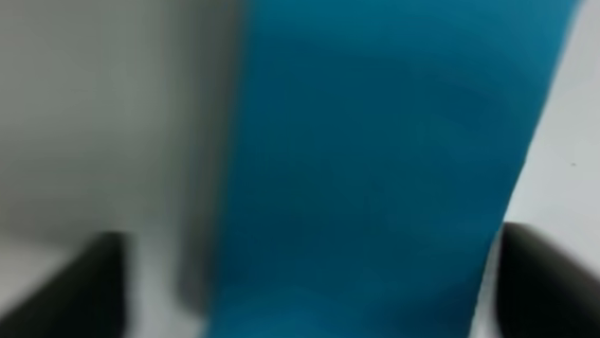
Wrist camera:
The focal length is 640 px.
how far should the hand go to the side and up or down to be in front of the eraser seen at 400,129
right by 1.5 cm / up by 3.0 cm
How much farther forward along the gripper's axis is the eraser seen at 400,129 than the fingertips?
roughly 0.9 cm
